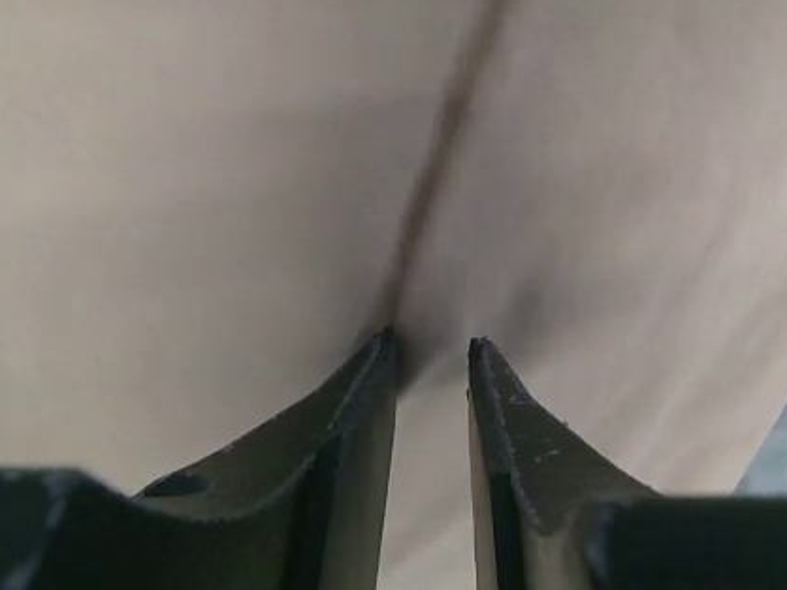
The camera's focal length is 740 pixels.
What's the spacing between the jaw tips and the tan cloth at (164, 34) in millimetres?
Close to 76 millimeters.
